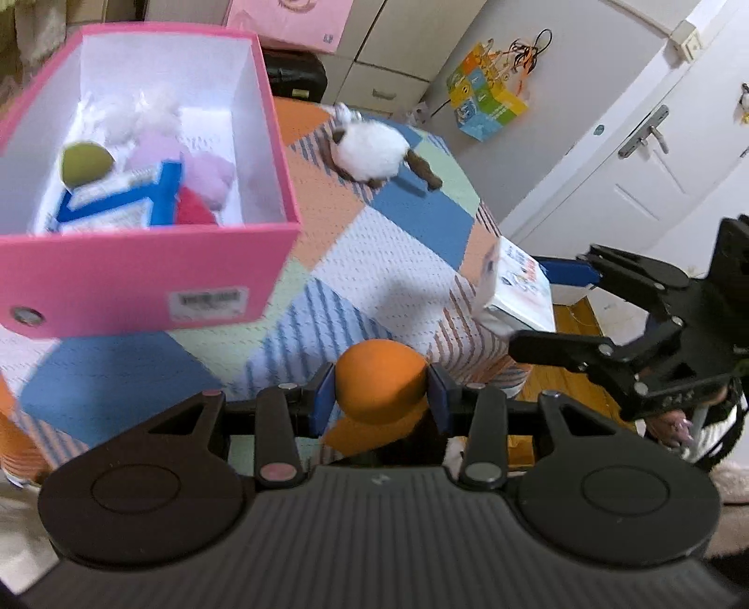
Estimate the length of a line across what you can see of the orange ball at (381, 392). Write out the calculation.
Physical size ≈ 3.7 cm
Edges: (381, 339), (381, 424)
Size in the image = 424 - 339 = 85 px
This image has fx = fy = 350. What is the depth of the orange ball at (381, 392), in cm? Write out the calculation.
Distance = focal length * physical size / size in the image = 350 * 3.7 / 85 = 15.2 cm
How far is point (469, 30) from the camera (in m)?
0.994
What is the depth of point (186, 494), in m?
0.047
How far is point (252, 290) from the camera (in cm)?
20.0
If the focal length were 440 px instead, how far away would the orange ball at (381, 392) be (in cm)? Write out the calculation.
Distance = focal length * physical size / size in the image = 440 * 3.7 / 85 = 19.2 cm
